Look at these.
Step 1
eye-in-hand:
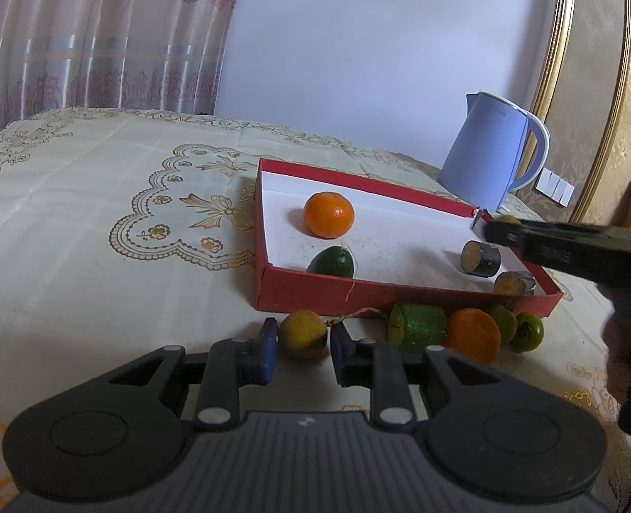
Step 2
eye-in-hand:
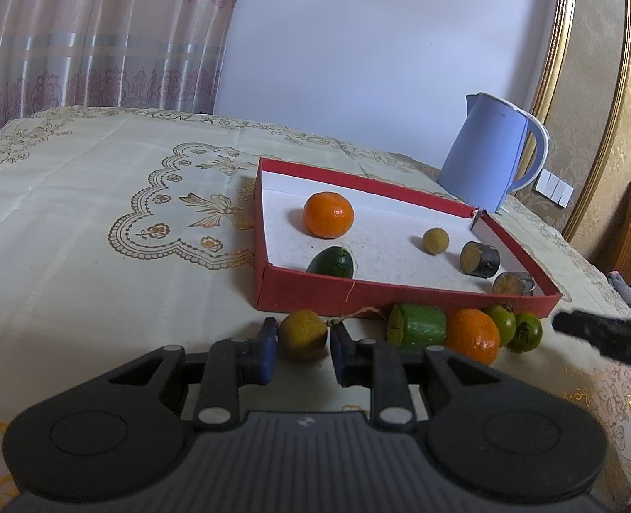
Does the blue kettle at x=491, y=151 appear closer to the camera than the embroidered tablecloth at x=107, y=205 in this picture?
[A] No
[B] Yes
A

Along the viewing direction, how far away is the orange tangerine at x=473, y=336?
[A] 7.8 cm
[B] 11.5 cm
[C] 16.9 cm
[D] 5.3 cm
C

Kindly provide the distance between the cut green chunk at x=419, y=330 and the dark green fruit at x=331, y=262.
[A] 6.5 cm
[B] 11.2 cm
A

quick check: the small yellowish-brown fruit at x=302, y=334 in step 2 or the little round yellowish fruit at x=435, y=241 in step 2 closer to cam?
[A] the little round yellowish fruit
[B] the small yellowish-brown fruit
B

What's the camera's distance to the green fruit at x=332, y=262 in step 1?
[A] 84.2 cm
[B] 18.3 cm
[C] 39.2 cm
B

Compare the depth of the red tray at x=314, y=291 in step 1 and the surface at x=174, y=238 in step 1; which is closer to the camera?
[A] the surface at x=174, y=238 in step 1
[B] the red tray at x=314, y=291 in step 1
B

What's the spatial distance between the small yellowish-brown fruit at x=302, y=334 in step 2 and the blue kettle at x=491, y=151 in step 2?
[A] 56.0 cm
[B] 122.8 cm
A

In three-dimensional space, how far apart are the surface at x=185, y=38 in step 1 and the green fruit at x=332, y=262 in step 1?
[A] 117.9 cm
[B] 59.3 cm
A

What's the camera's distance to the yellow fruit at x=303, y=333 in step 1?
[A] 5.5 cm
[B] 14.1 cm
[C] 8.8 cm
B

